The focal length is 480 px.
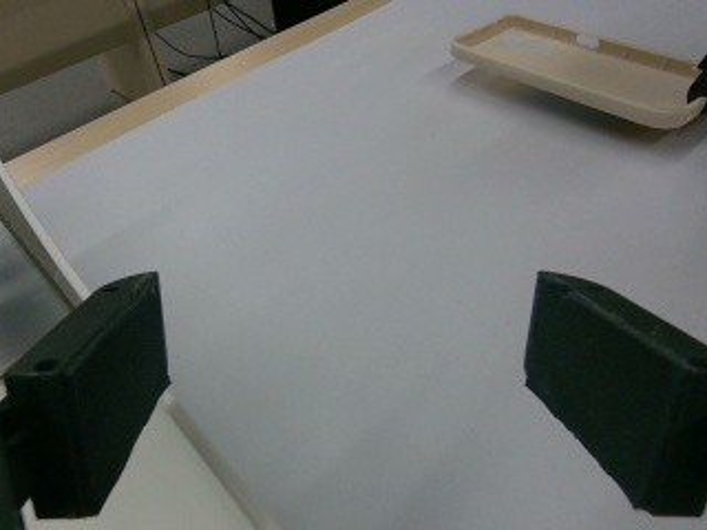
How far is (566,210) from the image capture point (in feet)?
0.913

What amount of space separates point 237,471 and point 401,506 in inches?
2.49

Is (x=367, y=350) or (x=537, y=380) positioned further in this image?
(x=367, y=350)

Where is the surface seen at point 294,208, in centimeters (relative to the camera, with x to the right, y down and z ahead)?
(-3.7, -3.5, 29.6)

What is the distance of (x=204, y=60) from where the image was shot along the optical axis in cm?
207.1

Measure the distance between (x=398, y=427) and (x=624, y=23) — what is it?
42.6 cm

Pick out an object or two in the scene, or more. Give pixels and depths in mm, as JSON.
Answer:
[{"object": "case", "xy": [575, 69], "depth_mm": 371}]

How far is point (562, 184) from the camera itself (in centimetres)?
29.5

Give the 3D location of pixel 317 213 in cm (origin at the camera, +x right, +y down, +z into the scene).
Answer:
(-2.3, -3.2, 29.2)

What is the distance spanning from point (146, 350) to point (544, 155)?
291mm

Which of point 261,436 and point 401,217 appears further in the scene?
point 401,217

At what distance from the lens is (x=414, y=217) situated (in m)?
0.283

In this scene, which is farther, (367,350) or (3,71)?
(3,71)

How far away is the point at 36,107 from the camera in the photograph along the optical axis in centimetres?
199.1

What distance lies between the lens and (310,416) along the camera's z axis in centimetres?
20.0

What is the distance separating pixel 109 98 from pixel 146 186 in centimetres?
200.5

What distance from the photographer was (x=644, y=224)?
0.876 ft

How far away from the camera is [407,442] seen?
19.1 centimetres
